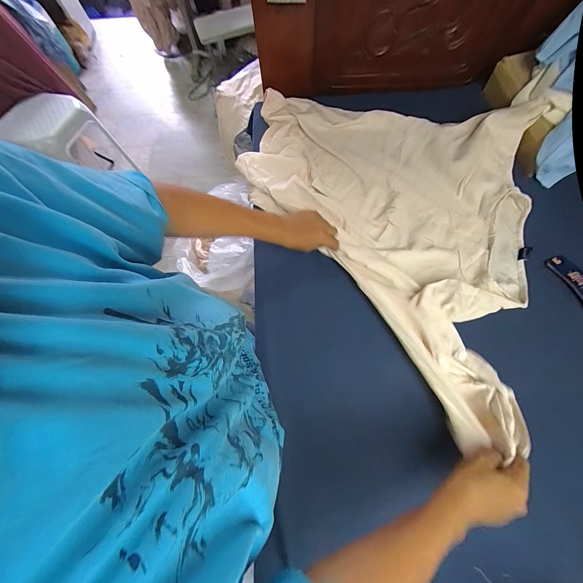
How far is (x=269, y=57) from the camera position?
0.629m

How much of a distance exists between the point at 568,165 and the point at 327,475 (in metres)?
0.733

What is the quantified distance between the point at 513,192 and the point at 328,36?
1.732 feet

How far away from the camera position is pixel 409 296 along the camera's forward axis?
1.491ft

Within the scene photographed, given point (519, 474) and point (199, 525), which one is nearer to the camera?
point (199, 525)

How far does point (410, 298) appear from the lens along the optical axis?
45.1cm

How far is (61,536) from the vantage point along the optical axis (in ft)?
0.346

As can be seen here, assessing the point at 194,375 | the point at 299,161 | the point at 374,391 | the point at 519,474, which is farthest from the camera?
the point at 299,161

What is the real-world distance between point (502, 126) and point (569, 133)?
108 millimetres

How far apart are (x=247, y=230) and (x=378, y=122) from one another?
45.5cm

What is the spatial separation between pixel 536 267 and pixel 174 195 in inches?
25.89

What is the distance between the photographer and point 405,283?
18.53 inches

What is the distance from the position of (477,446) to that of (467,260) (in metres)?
0.321

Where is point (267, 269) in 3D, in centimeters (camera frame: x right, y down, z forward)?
(-4.9, -4.4, 49.9)

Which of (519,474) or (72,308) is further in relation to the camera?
(519,474)

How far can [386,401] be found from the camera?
0.456 metres

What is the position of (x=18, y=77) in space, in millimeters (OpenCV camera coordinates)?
(-1155, -905, 1042)

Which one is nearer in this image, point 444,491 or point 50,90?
point 444,491

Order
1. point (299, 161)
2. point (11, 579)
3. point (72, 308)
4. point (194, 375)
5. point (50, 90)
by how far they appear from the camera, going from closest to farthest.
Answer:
point (11, 579), point (72, 308), point (194, 375), point (299, 161), point (50, 90)

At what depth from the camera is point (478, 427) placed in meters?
0.353

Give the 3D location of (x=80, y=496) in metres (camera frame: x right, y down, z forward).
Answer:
(-0.099, 0.096, 0.116)

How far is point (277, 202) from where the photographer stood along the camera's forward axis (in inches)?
20.85

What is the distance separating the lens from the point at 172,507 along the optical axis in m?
0.147
